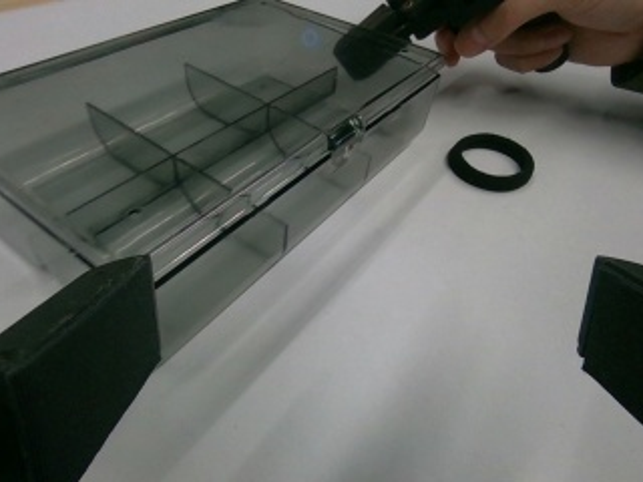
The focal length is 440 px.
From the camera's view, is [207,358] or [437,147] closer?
[207,358]

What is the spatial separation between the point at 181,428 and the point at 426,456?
0.253ft

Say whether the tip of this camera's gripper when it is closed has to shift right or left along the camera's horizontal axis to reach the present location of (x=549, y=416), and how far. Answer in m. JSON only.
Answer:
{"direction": "right", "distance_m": 0.067}

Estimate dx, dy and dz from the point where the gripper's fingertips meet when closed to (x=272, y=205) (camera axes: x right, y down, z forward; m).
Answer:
(-0.029, -0.020, 0.041)

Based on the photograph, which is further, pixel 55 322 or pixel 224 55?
pixel 224 55

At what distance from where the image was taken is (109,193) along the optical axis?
0.656 ft

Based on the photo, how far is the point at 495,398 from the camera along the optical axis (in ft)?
0.496

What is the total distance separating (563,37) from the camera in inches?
10.14

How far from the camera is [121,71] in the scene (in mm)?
219

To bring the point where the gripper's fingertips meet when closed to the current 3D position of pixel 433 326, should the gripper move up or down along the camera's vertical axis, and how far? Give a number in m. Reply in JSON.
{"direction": "down", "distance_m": 0.026}

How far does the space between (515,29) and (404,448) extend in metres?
0.224

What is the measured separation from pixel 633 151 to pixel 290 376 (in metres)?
0.266

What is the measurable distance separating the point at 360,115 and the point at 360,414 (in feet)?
0.379

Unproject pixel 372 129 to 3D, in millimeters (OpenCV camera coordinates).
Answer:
(22, -48, 187)

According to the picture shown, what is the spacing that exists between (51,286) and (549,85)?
0.347 metres

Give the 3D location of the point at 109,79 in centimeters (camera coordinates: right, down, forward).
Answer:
(-10.4, -8.0, 21.6)

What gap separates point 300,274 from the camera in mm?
181

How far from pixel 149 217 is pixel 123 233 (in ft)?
0.043

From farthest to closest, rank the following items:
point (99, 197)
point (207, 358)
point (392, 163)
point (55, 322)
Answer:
1. point (392, 163)
2. point (99, 197)
3. point (207, 358)
4. point (55, 322)

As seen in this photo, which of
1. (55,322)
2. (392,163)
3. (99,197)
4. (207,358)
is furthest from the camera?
(392,163)

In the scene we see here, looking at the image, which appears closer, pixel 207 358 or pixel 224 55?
pixel 207 358

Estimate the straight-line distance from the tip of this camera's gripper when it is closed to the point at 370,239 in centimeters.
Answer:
8.6

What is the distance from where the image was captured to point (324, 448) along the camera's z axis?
13.5 cm

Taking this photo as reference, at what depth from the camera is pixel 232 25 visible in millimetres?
255

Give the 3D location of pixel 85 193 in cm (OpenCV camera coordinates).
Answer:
(-10.7, -2.1, 19.9)

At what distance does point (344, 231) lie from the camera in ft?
0.656

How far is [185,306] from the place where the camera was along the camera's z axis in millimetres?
136
